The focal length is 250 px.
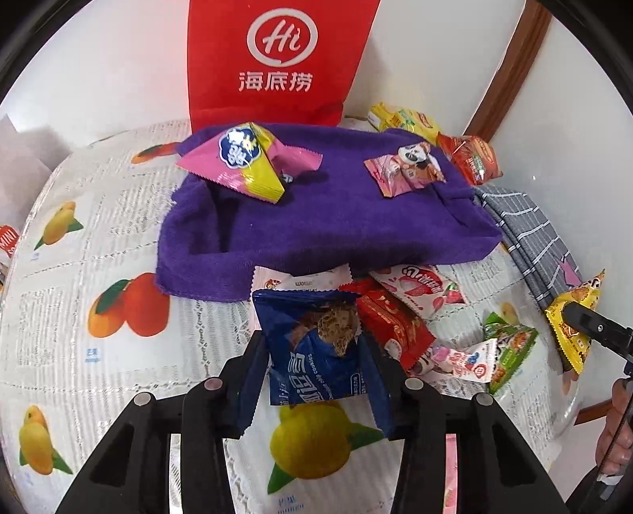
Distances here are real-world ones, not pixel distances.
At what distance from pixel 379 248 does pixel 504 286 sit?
205 mm

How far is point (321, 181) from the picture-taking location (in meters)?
0.269

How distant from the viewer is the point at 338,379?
0.362ft

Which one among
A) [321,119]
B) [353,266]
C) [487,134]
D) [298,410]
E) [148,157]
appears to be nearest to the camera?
[298,410]

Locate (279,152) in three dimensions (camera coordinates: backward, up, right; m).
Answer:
(-0.204, 0.093, -0.032)

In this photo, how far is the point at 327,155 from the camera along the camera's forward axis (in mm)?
304

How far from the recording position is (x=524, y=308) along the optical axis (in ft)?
0.763

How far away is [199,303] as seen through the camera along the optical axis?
162 mm

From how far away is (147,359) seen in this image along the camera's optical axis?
12.8 centimetres

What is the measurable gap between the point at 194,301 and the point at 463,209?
1.034 ft

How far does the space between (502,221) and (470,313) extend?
18.9 cm

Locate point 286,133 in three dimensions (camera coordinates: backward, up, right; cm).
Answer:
(-28.4, 15.7, -3.8)

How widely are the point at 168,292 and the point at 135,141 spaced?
0.308m

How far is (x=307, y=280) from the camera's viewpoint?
0.167 meters

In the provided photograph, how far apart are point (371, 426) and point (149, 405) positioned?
0.138m

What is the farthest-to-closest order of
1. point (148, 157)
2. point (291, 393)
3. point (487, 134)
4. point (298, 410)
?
point (487, 134) → point (148, 157) → point (298, 410) → point (291, 393)

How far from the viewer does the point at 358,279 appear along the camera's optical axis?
19.2cm

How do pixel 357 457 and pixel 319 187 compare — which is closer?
pixel 357 457

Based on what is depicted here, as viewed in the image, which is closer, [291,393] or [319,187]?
[291,393]

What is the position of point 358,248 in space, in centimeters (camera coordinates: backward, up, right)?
(-17.7, 0.6, 3.0)

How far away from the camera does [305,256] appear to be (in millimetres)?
166

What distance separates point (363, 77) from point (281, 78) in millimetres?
222
